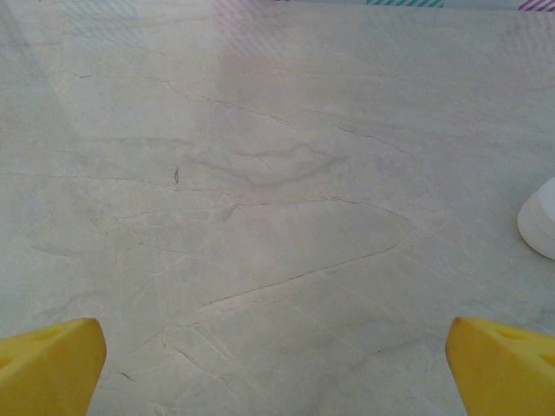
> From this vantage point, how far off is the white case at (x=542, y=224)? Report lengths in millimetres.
It's about 167 mm away.
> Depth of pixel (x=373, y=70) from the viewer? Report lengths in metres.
0.284 m.
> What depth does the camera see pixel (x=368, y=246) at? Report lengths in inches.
Its depth is about 7.0 in.
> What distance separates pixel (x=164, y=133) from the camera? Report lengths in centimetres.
About 22.6 cm from the camera.
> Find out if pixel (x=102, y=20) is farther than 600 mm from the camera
No
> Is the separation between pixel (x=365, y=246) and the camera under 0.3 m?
Yes
